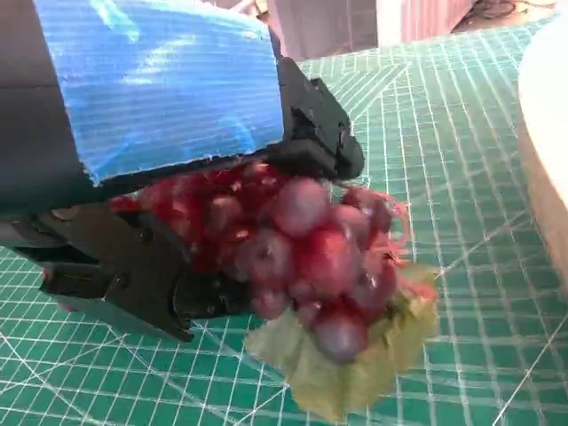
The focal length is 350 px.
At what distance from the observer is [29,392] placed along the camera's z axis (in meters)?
0.161

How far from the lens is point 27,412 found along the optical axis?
0.507 ft

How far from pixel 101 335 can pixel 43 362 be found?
30 mm

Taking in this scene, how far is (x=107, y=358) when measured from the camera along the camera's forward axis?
0.165 meters

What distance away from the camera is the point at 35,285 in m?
0.217

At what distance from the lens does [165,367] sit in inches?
6.06

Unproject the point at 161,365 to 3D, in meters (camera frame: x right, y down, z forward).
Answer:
(-0.055, 0.068, 0.156)

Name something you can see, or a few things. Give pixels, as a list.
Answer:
- mat (462, 134)
- green leaf (355, 369)

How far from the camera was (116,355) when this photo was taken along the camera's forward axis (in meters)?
0.165

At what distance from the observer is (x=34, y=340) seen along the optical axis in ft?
0.602

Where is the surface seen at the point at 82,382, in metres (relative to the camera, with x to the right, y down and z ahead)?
(-0.092, 0.077, 0.158)

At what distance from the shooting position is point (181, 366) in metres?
0.153
